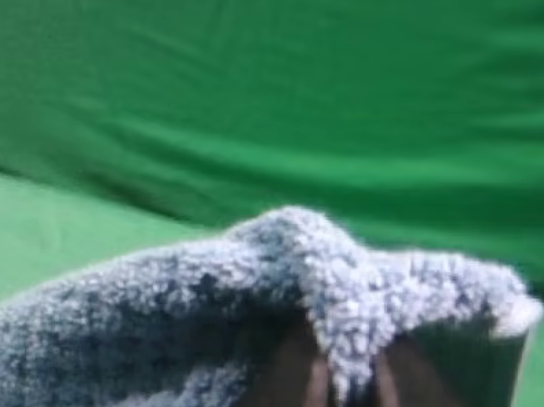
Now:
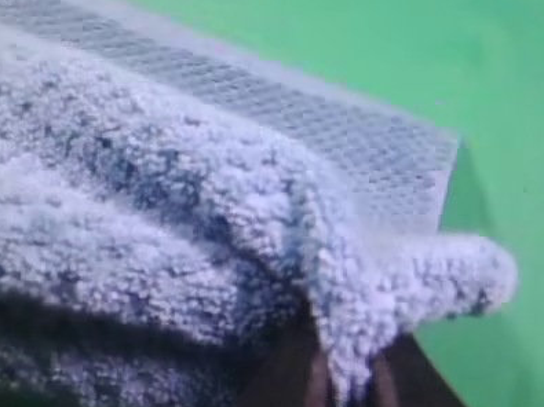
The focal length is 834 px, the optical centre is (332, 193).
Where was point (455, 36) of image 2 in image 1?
out of view
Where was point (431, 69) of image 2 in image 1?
out of view
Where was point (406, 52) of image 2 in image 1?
out of view
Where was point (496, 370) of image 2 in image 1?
out of view
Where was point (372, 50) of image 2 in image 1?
out of view
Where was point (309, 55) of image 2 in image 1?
out of view
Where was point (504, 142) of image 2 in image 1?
out of view
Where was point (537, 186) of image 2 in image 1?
out of view
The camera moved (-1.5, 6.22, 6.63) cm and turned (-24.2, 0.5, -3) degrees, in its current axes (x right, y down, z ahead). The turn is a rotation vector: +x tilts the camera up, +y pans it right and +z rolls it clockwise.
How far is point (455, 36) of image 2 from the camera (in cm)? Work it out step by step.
Match in image 1: out of view, so can't triangulate
Estimated depth ≈ 51.8 cm
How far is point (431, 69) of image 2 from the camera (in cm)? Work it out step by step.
Match in image 1: out of view, so can't triangulate
Estimated depth ≈ 50.8 cm
